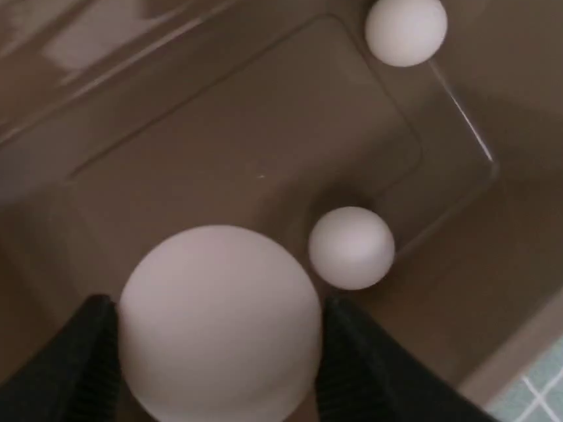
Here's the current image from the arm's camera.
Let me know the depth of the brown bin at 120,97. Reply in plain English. 29.5 centimeters or so.
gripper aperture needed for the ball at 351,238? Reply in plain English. My estimate is 4.1 centimeters.
